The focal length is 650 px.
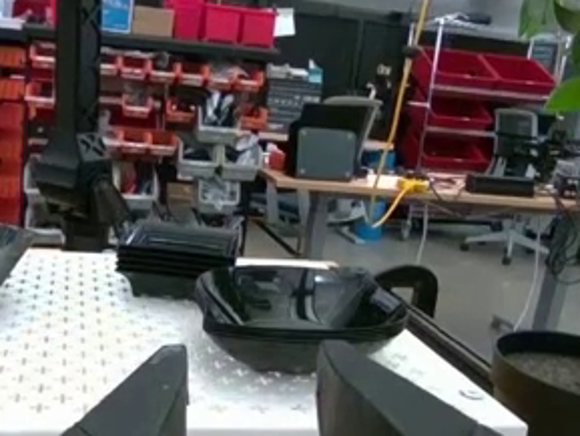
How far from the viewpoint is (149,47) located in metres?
2.035

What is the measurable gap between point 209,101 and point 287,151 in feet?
1.192

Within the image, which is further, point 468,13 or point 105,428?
point 468,13

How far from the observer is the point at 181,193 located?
2.240 meters

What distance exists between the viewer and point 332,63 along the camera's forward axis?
426.2cm

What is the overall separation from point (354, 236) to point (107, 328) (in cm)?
321.7

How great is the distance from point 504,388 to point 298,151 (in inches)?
74.65

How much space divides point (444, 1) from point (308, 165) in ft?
8.388

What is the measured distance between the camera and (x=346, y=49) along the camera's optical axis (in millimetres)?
4268

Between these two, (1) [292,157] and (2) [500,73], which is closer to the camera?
(1) [292,157]

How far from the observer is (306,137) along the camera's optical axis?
2.299m

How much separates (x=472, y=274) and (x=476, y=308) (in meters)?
0.611

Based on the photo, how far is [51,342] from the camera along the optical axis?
262 millimetres

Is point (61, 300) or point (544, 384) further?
point (544, 384)

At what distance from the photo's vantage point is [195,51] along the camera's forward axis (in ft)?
6.795

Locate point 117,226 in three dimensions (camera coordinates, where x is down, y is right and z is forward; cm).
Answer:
(0.9, -19.7, 72.4)

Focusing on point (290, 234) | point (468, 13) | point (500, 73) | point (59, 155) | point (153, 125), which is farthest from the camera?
point (468, 13)

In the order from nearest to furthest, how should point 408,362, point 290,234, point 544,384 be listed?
point 408,362 < point 544,384 < point 290,234

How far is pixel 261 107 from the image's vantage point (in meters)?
2.284

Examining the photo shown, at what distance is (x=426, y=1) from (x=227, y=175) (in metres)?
2.605

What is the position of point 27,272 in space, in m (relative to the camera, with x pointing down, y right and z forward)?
(0.030, -0.148, 0.349)

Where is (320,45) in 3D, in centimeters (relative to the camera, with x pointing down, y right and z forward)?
(-107.3, 16.6, 422.2)

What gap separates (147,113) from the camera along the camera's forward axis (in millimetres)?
2122
